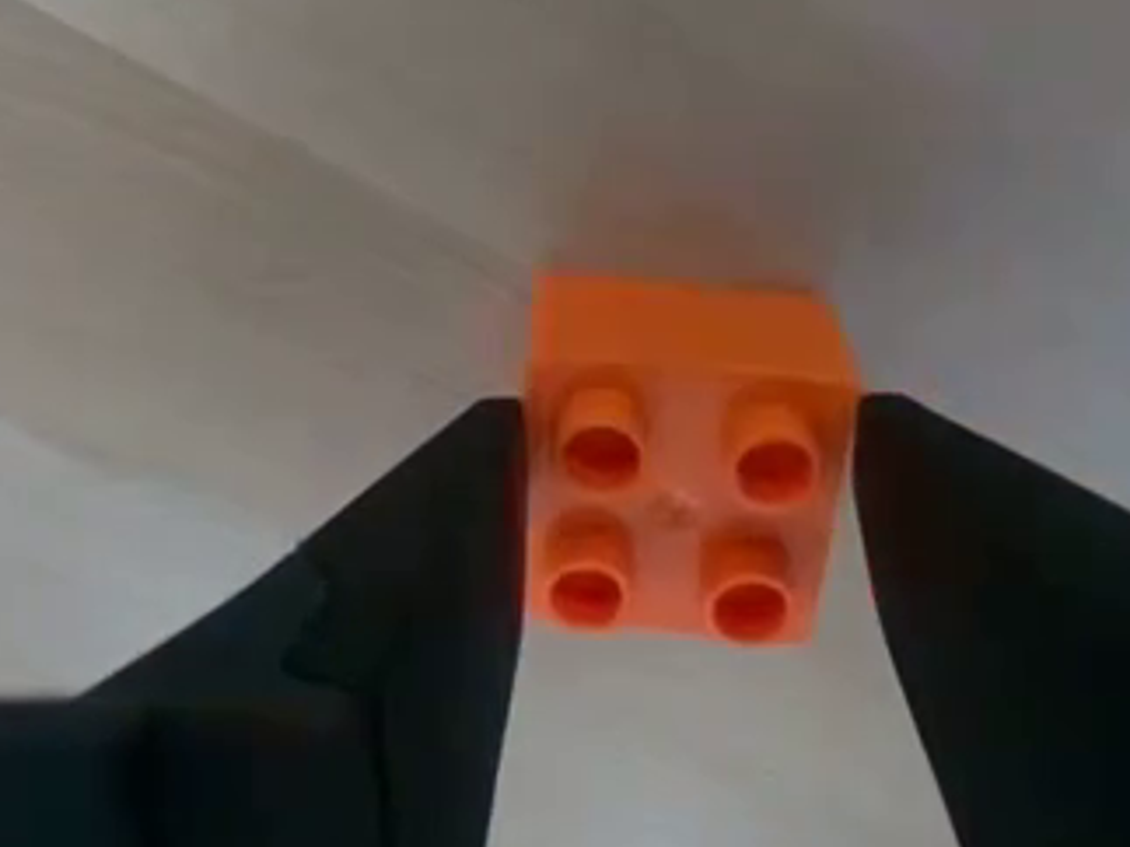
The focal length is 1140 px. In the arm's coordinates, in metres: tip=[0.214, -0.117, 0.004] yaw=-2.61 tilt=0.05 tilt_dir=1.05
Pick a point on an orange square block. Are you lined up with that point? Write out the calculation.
Orange square block: at (694, 383)
Spot straight below the gripper: (688, 442)
Error right in the picture ≈ 0.000 m
Error up in the picture ≈ 0.006 m
Picture right, in the arm's axes = (cos(yaw), sin(yaw)) = (cos(-2.61), sin(-2.61)) = (-0.862, -0.507)
Picture up, in the arm's axes = (-sin(yaw), cos(yaw)) = (0.507, -0.862)
Move = error right · picture right + error up · picture up = 0.000 · (-0.862, -0.507) + 0.006 · (0.507, -0.862) = (0.003, -0.005) m
Target = tip + move = (0.214, -0.117) + (0.003, -0.005) = (0.217, -0.122) m
Length of the move = √(0.003² + (-0.005)²) = 0.006 m
Lined up (within 0.02 m)? 0.006 < 0.02, so yes
